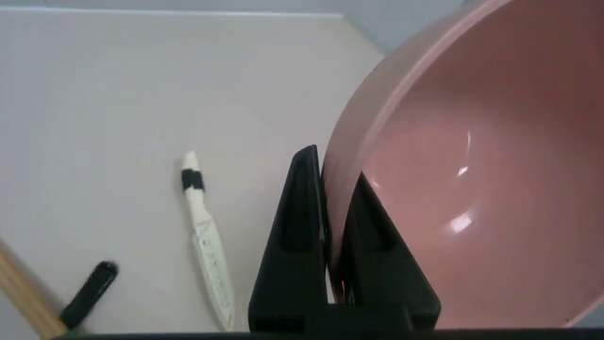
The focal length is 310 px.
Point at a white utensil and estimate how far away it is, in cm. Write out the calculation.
Pixel: (208, 241)
Edges: (193, 245), (220, 238)
Size in the image = sqrt((220 - 193)^2 + (245 - 238)^2) = 28 px
Physical size: about 2.6 cm
Depth = focal length * physical size / size in the image = 310 * 2.6 / 28 = 28.8 cm
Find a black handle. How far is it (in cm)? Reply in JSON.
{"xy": [91, 293], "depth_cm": 24.7}
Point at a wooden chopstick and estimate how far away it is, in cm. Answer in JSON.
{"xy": [24, 297], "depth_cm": 22.5}
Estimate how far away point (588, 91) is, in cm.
12.3
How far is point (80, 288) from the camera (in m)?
0.25
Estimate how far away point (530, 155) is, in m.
0.15
